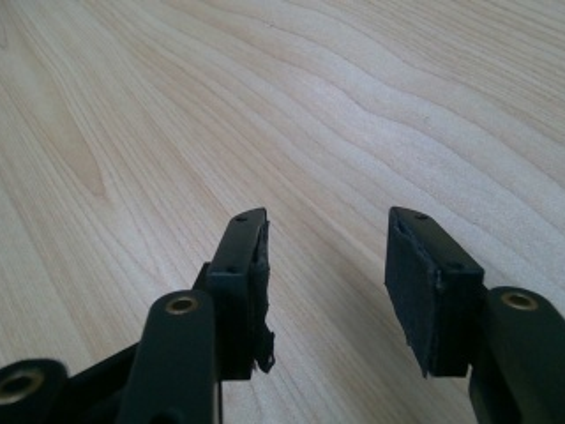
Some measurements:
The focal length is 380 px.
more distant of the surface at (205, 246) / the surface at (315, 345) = the surface at (205, 246)
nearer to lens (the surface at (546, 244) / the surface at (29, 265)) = the surface at (546, 244)
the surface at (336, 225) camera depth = 14.0 cm
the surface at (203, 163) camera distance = 16.6 cm
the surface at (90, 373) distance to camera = 6.3 cm
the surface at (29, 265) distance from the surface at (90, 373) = 13.4 cm
